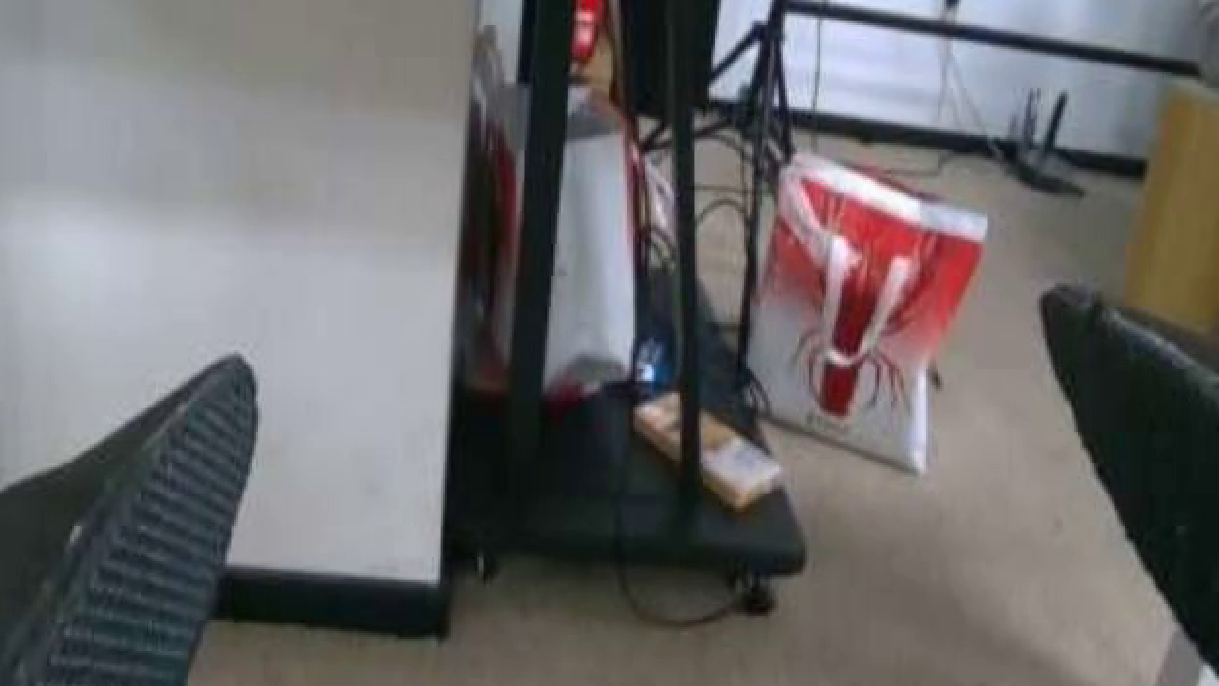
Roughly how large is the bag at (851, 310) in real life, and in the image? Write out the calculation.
Actual size: about 26.0 cm
Edges: (760, 287), (942, 334)
Apparent size = sqrt((942 - 760)^2 + (334 - 287)^2) = 188 px
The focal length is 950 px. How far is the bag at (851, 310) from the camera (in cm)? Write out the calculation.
Depth = focal length * actual size / apparent size = 950 * 26.0 / 188 = 131.4 cm
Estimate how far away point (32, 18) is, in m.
0.804
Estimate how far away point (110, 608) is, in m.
0.084
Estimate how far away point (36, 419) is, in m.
0.910
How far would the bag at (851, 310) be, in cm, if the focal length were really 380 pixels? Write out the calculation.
Depth = focal length * actual size / apparent size = 380 * 26.0 / 188 = 52.6 cm
